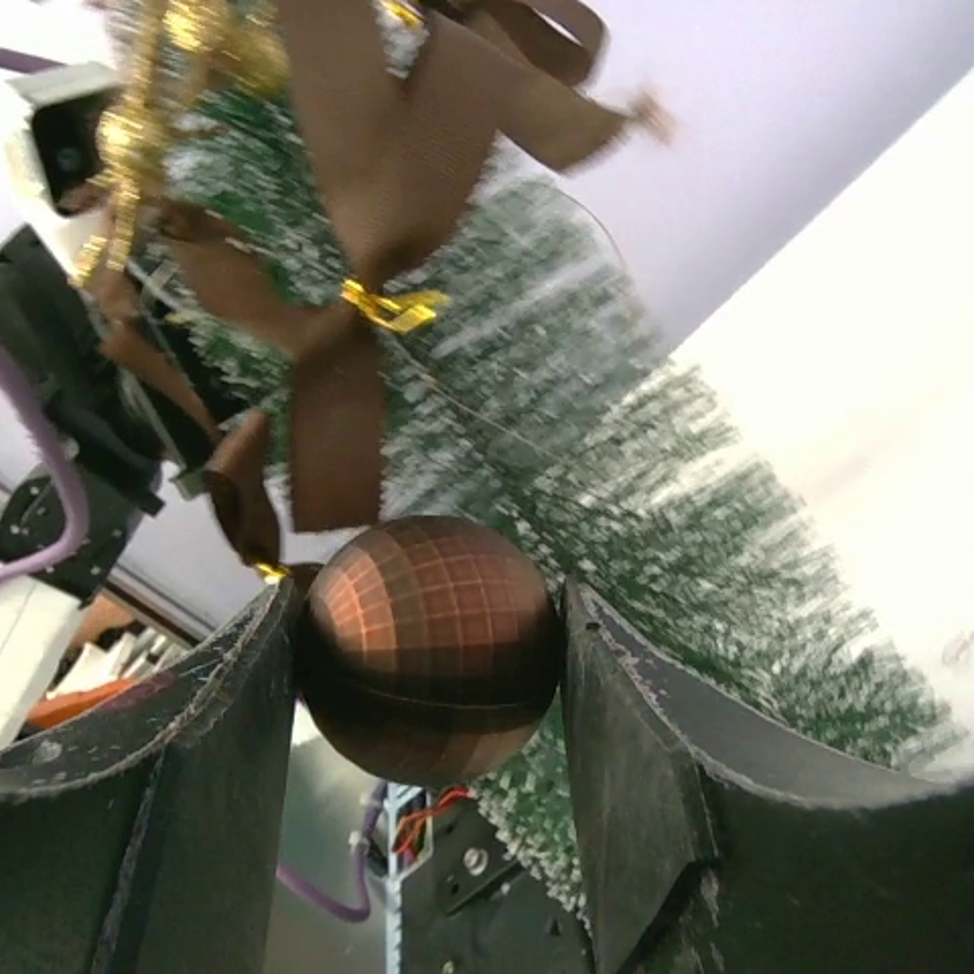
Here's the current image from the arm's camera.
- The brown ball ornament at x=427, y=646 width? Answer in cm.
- 4.5 centimeters
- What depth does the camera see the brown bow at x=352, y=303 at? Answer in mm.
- 151 millimeters
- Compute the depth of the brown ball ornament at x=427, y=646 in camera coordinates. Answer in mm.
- 122 millimeters
